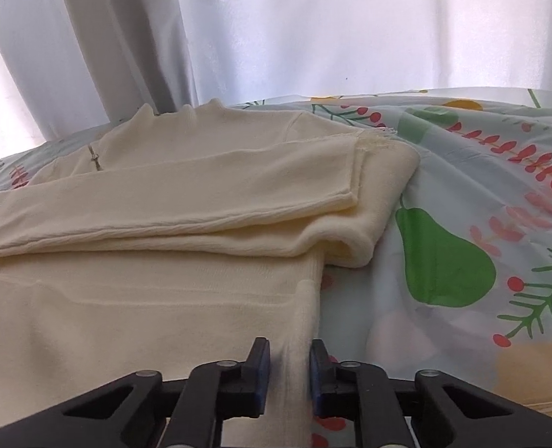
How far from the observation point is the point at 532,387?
0.395 feet

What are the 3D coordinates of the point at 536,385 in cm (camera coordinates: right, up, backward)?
(11.5, -6.8, -12.0)

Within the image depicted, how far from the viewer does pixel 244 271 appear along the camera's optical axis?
0.685 ft

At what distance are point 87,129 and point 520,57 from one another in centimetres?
61.2

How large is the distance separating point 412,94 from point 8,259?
0.475 metres

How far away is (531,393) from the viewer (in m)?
0.118

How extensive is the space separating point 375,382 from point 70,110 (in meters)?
0.604

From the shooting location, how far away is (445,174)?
9.76 inches

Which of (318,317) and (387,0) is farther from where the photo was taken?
(387,0)

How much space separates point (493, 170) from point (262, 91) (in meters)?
0.331

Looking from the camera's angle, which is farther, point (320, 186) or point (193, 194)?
point (193, 194)

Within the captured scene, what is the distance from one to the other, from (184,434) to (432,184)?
23.4 centimetres

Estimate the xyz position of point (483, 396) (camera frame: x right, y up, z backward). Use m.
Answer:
(0.048, -0.038, -0.067)

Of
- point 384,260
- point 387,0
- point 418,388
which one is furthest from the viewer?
point 387,0

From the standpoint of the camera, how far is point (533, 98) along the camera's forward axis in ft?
1.107

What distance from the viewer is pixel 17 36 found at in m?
0.411

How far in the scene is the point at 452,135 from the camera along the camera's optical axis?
27.7cm

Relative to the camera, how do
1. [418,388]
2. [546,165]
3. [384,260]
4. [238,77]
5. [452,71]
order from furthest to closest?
[238,77], [452,71], [546,165], [384,260], [418,388]

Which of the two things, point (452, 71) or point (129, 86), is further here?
point (129, 86)

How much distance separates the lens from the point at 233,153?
0.292m

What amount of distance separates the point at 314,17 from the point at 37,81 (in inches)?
17.12

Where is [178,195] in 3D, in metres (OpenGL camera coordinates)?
(-0.073, 0.022, -0.270)

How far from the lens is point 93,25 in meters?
0.398
